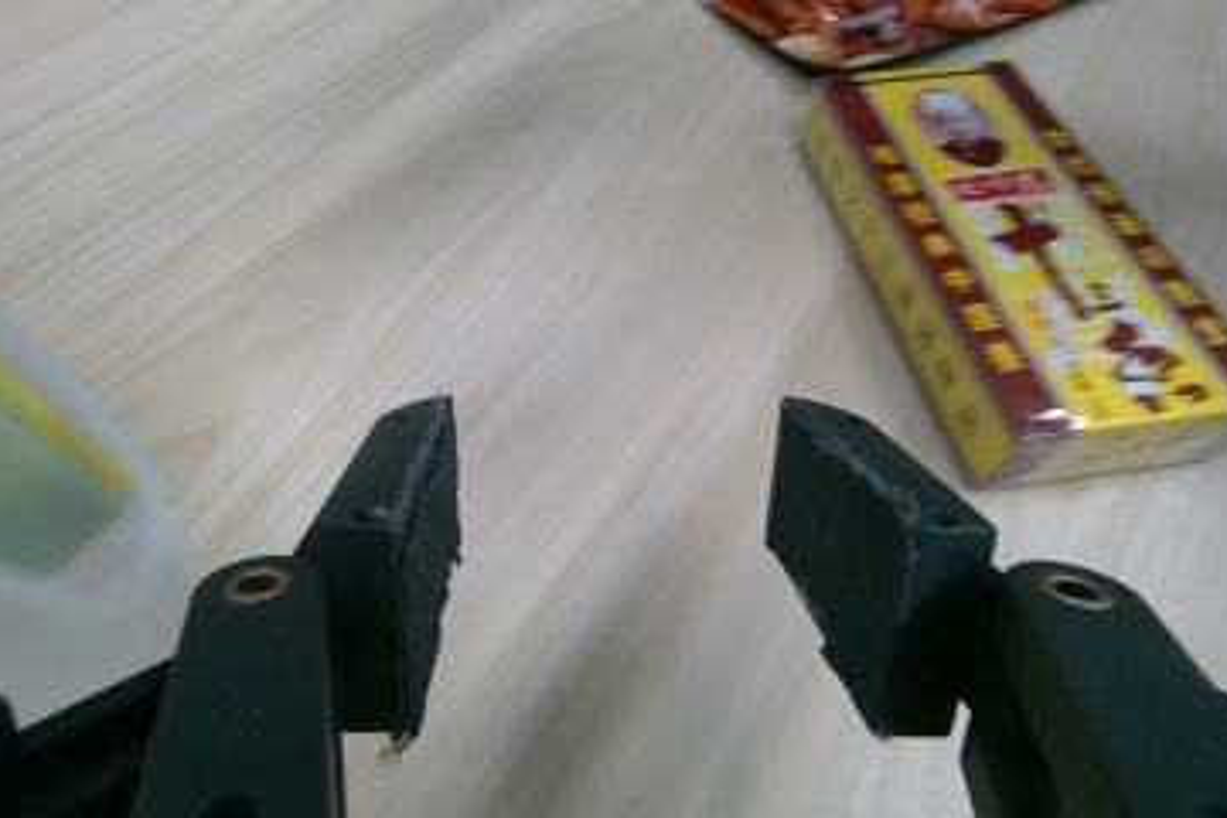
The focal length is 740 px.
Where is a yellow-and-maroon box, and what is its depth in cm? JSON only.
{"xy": [1092, 376], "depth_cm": 15.0}
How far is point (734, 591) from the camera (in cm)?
15.1
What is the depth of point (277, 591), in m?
0.066
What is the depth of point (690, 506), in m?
0.162
